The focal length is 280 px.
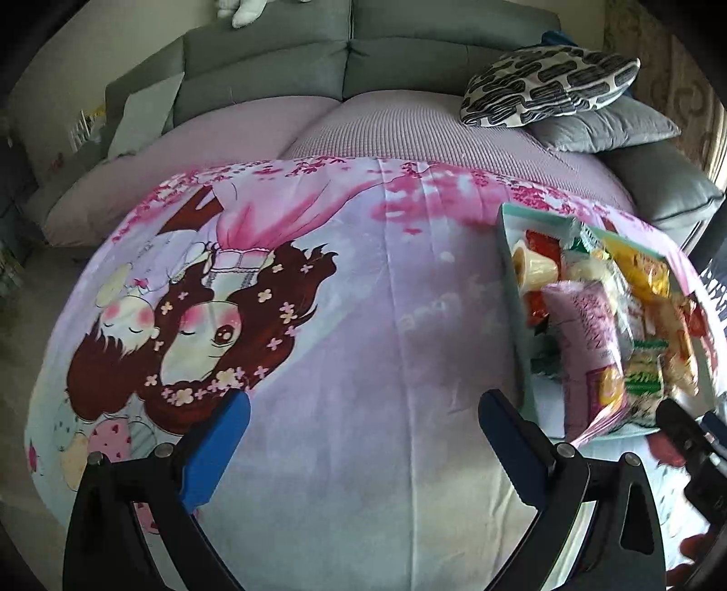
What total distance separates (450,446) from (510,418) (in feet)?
0.277

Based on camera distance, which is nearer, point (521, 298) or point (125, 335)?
point (521, 298)

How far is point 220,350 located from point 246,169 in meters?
0.306

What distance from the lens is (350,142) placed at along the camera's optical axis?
401mm

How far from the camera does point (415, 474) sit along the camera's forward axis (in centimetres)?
14.5

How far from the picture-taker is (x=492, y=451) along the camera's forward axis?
0.484 feet

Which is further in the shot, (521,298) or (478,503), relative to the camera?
(521,298)

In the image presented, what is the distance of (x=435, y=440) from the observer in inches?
6.13

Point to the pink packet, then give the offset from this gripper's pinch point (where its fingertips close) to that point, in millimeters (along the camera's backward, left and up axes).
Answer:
(585,327), offset (14, -123, 27)

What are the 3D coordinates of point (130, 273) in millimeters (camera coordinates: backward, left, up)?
(-237, 266, 45)

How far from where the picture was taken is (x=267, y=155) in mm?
454

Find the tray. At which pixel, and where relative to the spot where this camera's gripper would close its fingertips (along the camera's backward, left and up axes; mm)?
[505,250], offset (-88, -126, 90)

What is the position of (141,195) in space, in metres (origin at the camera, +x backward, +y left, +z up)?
(-0.479, 0.540, 0.289)

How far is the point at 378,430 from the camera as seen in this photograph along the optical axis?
0.162 metres

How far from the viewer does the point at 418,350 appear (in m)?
0.191

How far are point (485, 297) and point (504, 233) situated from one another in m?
0.064

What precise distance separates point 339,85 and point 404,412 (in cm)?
97.4

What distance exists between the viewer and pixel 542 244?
0.757 feet

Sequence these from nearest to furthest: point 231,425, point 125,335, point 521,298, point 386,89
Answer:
point 231,425 → point 521,298 → point 125,335 → point 386,89

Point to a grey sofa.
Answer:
[346,59]
